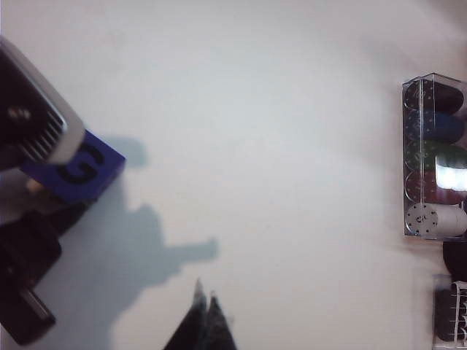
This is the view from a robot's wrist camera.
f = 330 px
Counting only the direction the gripper points, the blue block at <82, 180> is ahead of the jaw tips by 14.2 centimetres.
Centering the tool tip on the blue block at <82, 180> calls for a sideways translation of 10.8 centimetres left.
